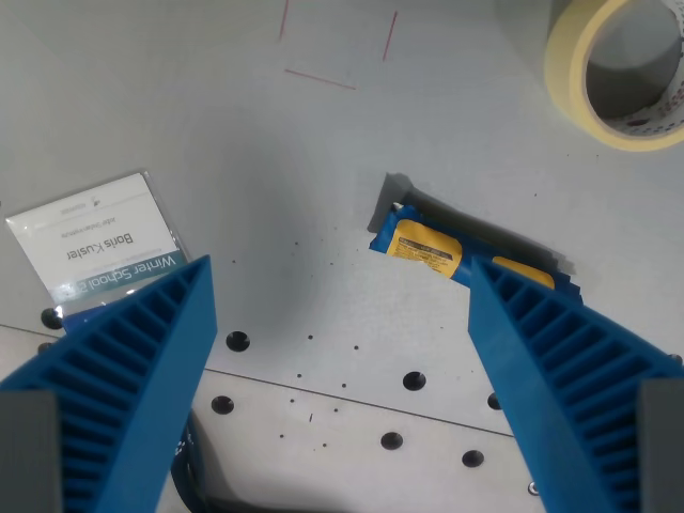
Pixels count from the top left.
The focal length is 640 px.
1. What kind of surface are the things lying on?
They are lying on a smooth grey surface with some round holes in it.
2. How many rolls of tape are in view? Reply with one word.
One
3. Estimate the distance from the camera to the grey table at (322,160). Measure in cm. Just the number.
43.2
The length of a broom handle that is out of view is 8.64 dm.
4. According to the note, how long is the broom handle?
The broom handle is 8.64 dm long.
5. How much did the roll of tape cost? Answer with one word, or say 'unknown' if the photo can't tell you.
Unknown
